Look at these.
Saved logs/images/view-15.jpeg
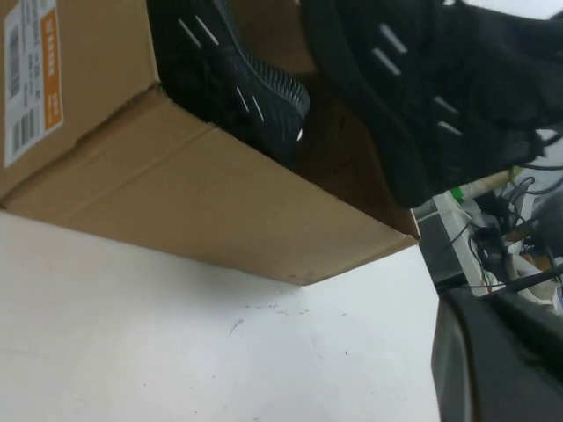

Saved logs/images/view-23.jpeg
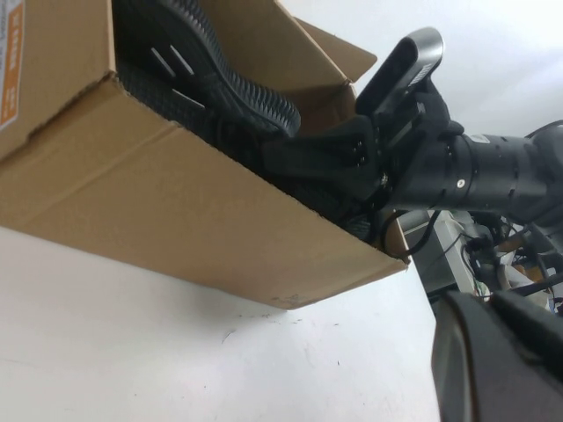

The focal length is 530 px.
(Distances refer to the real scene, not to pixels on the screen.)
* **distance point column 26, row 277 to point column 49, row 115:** 10.8 cm
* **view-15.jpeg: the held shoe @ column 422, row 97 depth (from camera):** 36.6 cm
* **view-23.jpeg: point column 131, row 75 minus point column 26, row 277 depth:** 6.2 cm
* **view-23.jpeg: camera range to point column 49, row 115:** 22.4 cm
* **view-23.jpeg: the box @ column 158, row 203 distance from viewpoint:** 29.0 cm
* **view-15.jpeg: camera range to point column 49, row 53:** 27.0 cm
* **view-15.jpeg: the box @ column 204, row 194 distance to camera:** 30.5 cm
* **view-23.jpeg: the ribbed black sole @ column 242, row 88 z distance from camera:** 42.5 cm
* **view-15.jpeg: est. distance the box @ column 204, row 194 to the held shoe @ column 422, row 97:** 16.8 cm
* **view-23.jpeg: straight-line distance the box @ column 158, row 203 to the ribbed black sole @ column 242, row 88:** 17.0 cm
